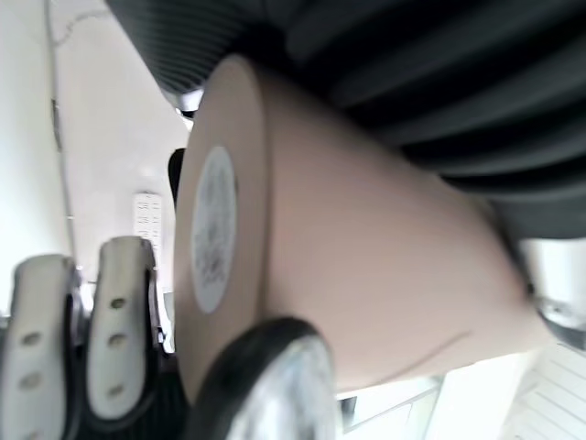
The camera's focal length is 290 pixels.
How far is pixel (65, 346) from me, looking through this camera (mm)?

~79 mm

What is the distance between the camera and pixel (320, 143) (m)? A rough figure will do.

~0.06 m

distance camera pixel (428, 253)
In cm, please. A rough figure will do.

~7 cm

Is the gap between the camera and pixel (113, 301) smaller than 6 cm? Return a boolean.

false

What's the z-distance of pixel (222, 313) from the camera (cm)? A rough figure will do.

~7 cm

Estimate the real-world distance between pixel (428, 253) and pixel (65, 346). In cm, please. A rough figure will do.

~10 cm

